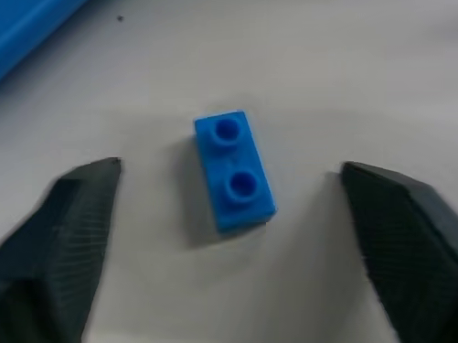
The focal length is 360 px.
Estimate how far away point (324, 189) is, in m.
0.105
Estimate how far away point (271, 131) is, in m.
0.112
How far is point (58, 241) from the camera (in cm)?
6.4
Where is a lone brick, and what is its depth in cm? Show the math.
Location: (231, 169)
Opposite edges: (221, 114), (248, 227)
Size in pixels = √((248 − 221)² + (227 − 114)²) = 116 px
Physical size ≈ 3.2 cm
Distance from the camera = focal length × physical size ÷ size in pixels = 360 × 3.2 ÷ 116 = 9.9 cm
